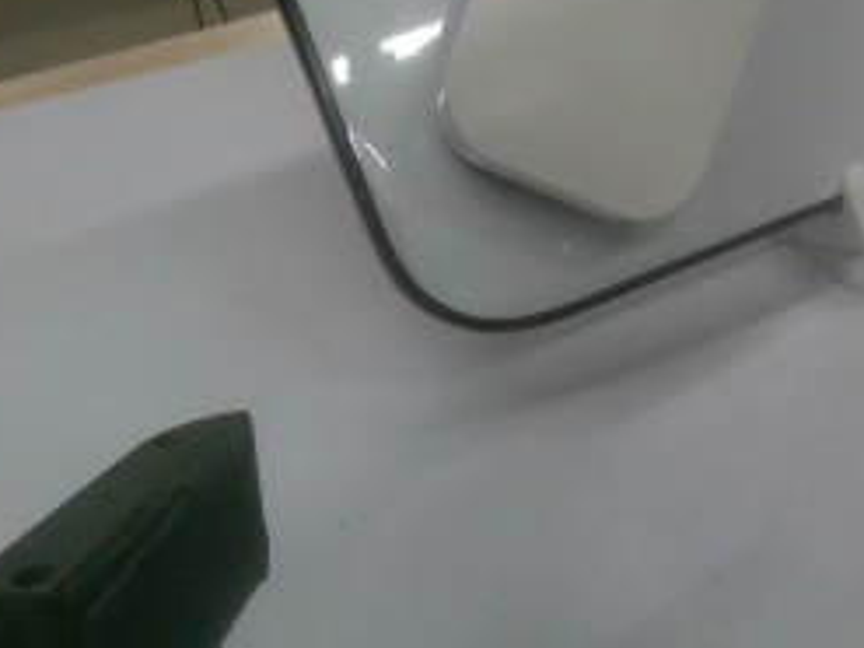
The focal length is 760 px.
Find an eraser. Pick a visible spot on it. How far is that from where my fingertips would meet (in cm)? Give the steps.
Where the fingertips would meet: at (586, 446), depth ≈ 11.4 cm
Eraser: at (603, 82), depth ≈ 17.9 cm
Forward = object depth − fingertip depth = 17.9 − 11.4 = 6.5 cm
Right of the fingertips ≈ 1.0 cm
Down from the fingertips ≈ -8.1 cm
Total distance = √(forward² + right² + down²) = √(6.5² + 1.0² + (-8.1)²) = 10.4 cm
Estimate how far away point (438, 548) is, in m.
0.182
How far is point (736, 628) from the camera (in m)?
0.164
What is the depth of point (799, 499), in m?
0.183
